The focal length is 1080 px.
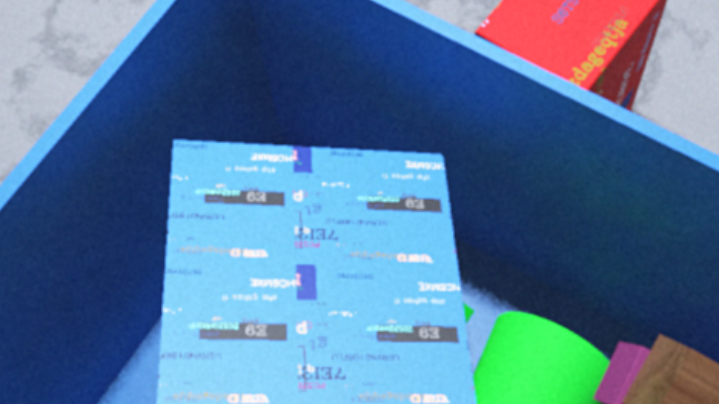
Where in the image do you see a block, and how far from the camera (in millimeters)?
(702, 403), 459 millimeters

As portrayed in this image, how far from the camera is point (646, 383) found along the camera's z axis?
48.8cm

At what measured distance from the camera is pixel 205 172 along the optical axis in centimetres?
55.1

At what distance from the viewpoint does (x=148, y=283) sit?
26.11 inches

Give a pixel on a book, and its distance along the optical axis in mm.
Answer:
[312,344], 492 mm

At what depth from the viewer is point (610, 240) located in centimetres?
59.8

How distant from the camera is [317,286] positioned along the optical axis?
0.514 meters

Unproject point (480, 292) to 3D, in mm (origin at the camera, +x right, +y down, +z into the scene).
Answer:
(78, 59, 697)

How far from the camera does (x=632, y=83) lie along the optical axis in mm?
675

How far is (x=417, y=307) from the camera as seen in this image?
1.680 ft

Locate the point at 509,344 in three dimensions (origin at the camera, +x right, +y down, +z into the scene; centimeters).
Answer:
(8.4, 8.0, 60.1)

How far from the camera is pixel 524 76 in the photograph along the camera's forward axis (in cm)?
51.5
